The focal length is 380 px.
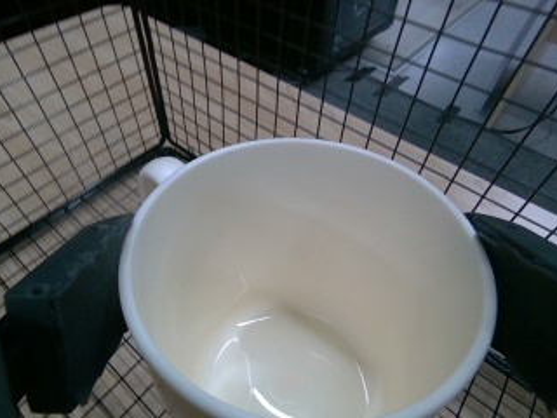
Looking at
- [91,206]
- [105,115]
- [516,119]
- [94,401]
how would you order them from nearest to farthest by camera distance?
[94,401] → [91,206] → [105,115] → [516,119]

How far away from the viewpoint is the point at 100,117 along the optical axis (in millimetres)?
311

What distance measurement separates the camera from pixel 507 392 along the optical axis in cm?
18.5

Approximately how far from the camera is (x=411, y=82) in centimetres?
145.2

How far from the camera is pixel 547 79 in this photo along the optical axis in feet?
4.733

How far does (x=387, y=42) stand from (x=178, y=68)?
1.543 metres

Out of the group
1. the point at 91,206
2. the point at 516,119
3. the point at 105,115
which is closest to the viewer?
the point at 91,206

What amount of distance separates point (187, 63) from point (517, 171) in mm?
1142

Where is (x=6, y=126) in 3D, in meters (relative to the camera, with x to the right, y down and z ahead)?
(-0.224, -0.068, 0.301)

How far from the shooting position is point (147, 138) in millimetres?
297

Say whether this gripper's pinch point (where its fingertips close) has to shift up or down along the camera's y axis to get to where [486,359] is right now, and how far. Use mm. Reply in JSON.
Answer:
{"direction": "down", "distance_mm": 69}

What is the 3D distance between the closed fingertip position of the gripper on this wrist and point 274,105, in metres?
0.239

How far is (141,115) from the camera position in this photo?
315 millimetres

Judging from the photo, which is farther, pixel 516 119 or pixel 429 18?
pixel 429 18

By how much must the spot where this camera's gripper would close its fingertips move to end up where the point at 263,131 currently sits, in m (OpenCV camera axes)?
(-0.017, -0.069, 0.194)

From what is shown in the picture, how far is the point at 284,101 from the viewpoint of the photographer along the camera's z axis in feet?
1.101

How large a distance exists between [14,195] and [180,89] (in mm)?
155

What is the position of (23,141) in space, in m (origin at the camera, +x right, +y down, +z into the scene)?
(-0.201, -0.053, 0.289)

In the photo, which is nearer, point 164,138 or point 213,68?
point 164,138

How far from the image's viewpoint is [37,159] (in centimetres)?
27.7

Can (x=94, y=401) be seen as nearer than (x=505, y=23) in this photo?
Yes

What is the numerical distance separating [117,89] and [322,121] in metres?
0.189

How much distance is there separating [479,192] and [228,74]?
0.242 meters

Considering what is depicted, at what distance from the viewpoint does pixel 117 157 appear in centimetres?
28.2

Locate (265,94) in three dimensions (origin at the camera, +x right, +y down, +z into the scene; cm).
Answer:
(-1.2, -10.3, 34.1)

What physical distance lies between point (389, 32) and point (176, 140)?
5.700 ft

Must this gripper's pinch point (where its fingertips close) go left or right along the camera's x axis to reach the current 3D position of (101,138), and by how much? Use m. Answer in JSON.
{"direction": "left", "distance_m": 0.145}
